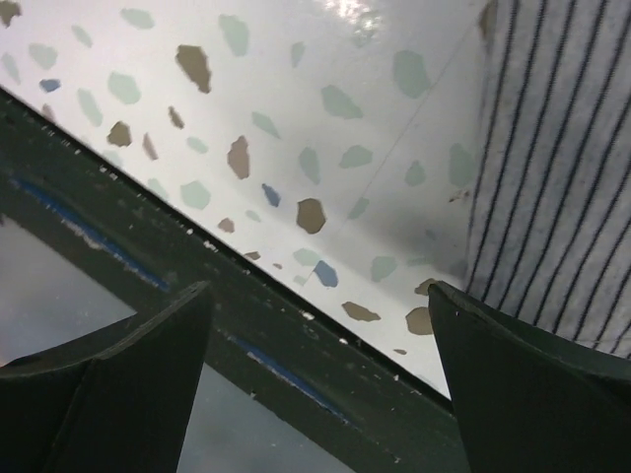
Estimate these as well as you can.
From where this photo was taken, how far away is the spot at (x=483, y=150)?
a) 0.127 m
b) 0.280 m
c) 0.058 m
a)
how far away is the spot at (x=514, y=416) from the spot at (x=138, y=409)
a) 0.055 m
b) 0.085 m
b)
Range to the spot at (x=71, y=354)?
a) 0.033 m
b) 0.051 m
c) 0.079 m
c)
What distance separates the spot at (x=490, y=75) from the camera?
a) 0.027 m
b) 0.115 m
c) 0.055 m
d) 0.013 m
b)
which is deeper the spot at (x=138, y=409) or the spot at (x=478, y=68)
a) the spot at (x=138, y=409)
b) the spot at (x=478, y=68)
b)
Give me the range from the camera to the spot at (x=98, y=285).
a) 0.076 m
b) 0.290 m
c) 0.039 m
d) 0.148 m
b)
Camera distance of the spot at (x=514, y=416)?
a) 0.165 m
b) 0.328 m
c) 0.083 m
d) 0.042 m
c)
